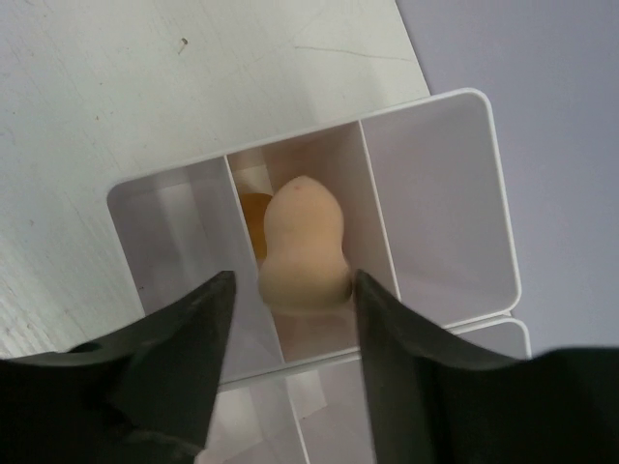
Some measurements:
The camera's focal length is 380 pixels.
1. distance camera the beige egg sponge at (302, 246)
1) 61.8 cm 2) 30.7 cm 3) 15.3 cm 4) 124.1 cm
3)
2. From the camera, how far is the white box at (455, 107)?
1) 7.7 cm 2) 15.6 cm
2)
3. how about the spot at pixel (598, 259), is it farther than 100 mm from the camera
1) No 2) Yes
2)
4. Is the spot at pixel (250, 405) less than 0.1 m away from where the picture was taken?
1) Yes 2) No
2)
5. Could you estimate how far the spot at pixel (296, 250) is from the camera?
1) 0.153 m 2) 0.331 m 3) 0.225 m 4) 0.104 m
1)
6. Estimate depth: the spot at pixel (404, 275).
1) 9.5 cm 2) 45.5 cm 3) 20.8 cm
3)
